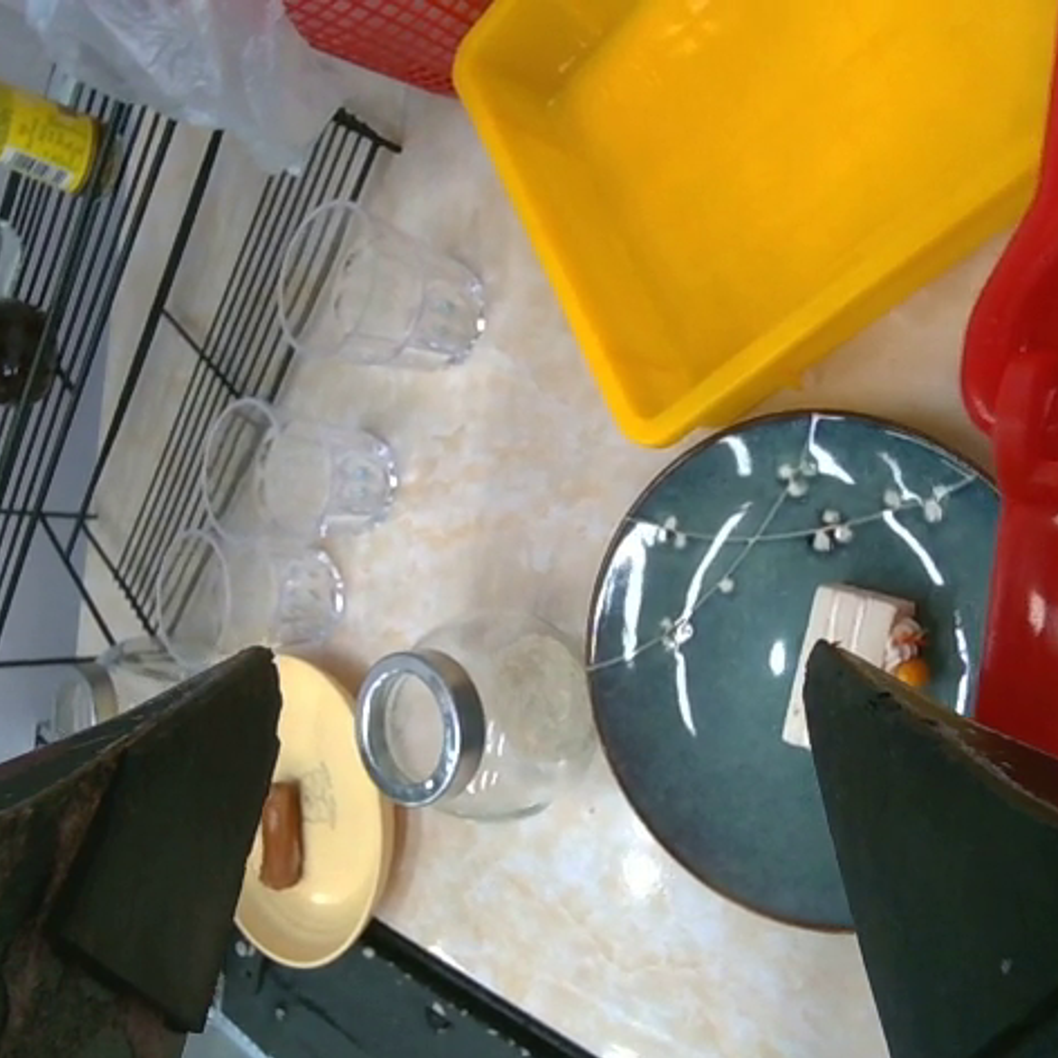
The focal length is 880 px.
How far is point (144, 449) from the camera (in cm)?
74.1
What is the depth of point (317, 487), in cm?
58.5
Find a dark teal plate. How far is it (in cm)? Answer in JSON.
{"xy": [783, 505], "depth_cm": 38.4}
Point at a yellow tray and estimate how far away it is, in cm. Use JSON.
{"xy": [738, 178], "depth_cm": 41.4}
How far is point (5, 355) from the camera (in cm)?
51.1
